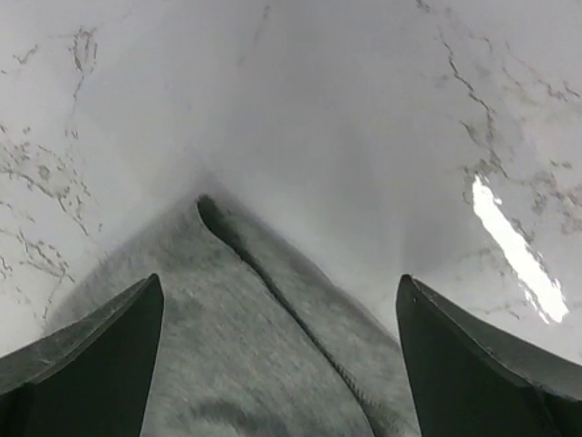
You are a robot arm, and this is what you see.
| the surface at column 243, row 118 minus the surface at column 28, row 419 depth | 7.7 cm |
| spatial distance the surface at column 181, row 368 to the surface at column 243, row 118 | 9.4 cm |
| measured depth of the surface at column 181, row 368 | 18.5 cm |
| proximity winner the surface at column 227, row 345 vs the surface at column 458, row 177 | the surface at column 458, row 177 |
